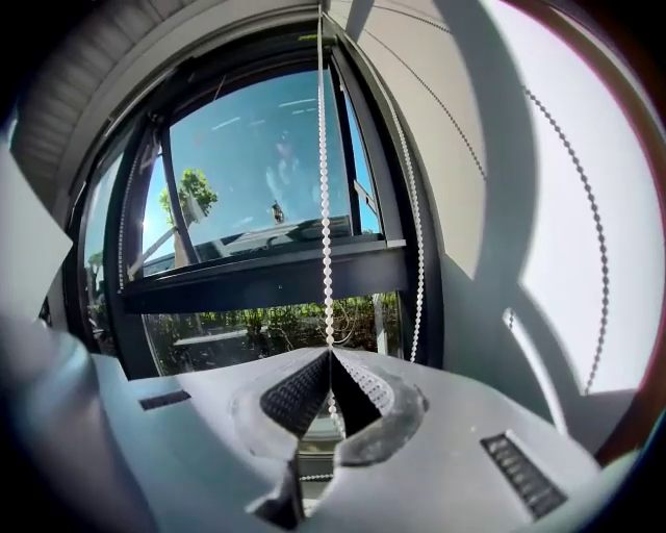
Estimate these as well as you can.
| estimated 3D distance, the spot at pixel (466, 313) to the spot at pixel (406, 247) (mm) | 135 |
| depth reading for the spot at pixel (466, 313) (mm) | 163 |
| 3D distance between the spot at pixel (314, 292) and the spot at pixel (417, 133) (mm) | 313 |
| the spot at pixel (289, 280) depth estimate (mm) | 259 |
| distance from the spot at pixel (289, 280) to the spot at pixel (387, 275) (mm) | 165 |
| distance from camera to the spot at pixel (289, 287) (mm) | 260 |
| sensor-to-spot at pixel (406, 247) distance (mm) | 246 |
